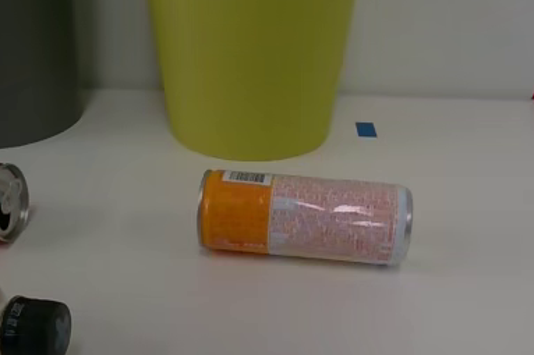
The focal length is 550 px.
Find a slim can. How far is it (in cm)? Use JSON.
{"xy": [303, 215], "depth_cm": 33.7}
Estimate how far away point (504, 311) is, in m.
0.331
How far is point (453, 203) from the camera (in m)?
0.437
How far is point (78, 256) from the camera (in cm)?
36.2
